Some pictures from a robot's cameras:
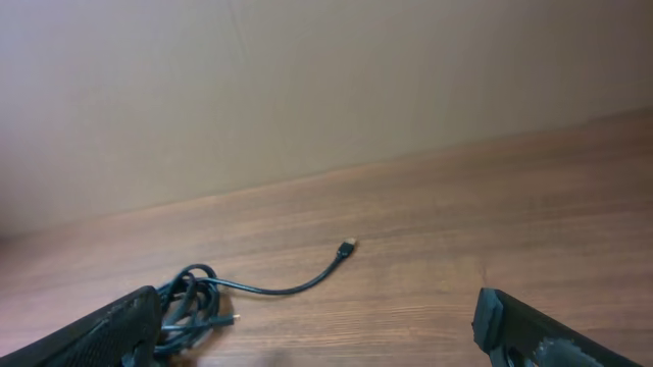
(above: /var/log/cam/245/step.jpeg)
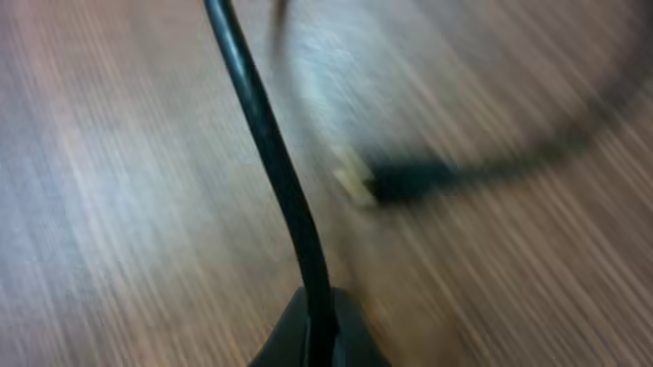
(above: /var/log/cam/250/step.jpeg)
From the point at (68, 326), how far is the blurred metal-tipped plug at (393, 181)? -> Approximately 117 millimetres.
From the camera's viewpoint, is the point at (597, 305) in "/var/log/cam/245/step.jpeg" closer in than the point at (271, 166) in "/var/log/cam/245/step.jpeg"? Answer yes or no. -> yes
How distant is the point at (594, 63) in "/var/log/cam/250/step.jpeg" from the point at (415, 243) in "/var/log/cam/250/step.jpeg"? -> That's roughly 75 millimetres.
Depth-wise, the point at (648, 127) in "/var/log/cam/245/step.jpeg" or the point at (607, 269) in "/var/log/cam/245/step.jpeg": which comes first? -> I'd say the point at (607, 269) in "/var/log/cam/245/step.jpeg".
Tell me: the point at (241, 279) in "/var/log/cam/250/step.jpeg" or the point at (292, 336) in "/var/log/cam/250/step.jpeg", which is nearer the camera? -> Going with the point at (292, 336) in "/var/log/cam/250/step.jpeg".
